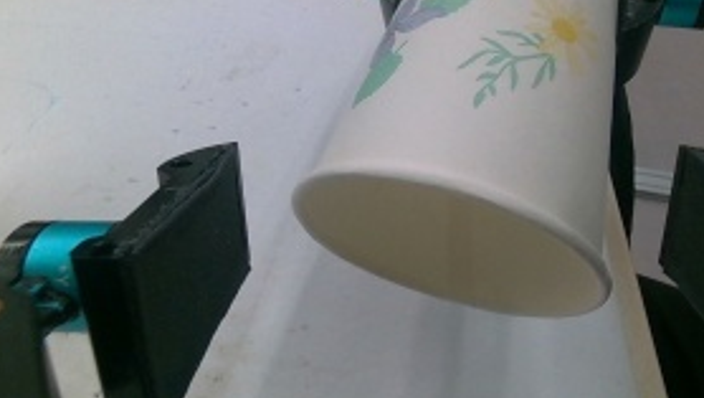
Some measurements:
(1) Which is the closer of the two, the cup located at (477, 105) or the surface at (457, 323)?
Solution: cup located at (477, 105)
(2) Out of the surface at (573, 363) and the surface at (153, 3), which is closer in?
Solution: surface at (573, 363)
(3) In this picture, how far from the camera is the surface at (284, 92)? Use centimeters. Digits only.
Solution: 33.5
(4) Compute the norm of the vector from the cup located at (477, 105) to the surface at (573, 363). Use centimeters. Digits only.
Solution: 13.9
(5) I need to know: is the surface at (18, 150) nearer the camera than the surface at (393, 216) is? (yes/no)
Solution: no
